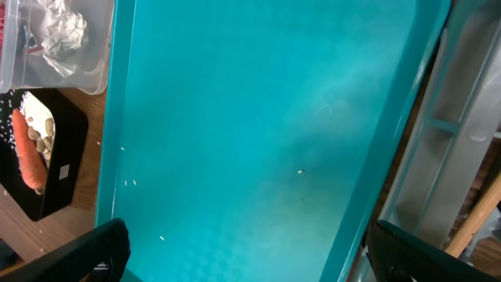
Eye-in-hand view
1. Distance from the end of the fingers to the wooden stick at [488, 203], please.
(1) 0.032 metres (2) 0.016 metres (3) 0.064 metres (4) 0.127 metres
(4) 0.127 metres
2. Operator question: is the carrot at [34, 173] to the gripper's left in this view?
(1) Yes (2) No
(1) Yes
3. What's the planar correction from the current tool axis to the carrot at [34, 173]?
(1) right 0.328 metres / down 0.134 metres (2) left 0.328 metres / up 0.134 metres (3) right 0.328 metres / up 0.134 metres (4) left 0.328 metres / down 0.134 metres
(4) left 0.328 metres / down 0.134 metres
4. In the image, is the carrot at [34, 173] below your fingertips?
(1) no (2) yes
(1) no
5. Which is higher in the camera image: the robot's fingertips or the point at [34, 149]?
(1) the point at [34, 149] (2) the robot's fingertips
(1) the point at [34, 149]
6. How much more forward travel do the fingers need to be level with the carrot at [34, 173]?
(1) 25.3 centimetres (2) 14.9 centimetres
(1) 25.3 centimetres
